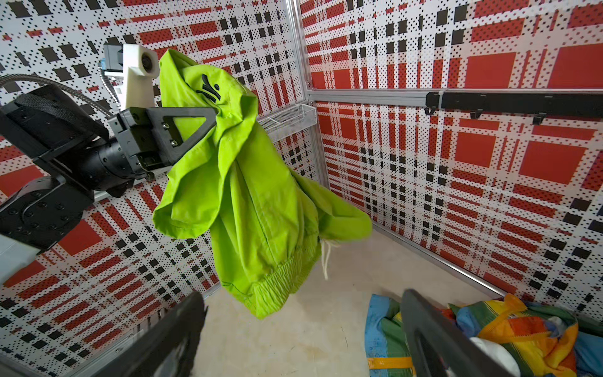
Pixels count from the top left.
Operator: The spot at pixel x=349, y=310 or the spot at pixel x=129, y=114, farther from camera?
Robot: The spot at pixel x=349, y=310
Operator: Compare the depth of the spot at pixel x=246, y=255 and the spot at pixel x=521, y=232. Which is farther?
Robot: The spot at pixel x=521, y=232
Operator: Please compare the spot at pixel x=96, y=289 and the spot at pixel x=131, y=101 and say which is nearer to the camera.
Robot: The spot at pixel x=131, y=101
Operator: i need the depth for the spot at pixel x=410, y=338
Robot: 8.7 centimetres
